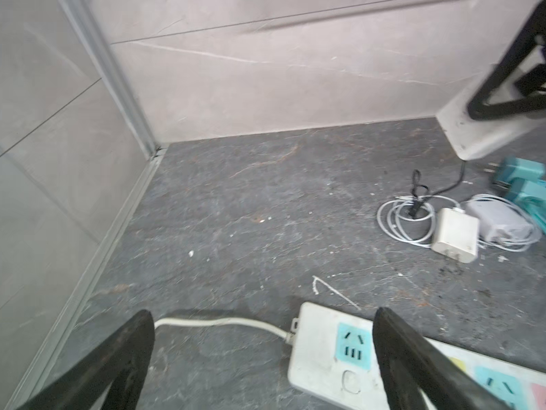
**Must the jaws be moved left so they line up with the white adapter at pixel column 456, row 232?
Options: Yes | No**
No

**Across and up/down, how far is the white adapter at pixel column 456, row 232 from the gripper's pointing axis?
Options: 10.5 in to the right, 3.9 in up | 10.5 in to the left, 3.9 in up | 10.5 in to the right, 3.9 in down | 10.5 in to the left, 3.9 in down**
10.5 in to the right, 3.9 in down

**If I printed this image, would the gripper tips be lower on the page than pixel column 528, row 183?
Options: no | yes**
yes

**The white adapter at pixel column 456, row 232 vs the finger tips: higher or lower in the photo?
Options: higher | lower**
higher

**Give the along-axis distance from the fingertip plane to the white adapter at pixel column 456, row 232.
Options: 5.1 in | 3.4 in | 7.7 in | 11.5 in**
7.7 in

